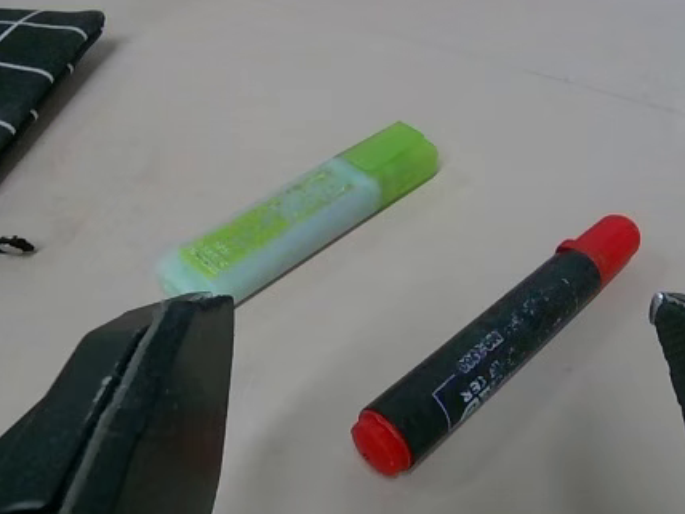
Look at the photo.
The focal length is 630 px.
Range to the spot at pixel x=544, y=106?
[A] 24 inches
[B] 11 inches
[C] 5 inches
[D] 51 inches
[B]
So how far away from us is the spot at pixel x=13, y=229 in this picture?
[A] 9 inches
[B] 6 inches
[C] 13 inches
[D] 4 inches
[A]
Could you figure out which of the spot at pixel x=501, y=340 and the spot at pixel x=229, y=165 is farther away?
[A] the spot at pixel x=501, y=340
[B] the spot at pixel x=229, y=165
[B]
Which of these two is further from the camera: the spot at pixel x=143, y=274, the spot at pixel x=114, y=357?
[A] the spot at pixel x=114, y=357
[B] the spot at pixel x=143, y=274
[B]
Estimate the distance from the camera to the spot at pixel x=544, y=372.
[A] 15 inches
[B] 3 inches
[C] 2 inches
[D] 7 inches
[D]
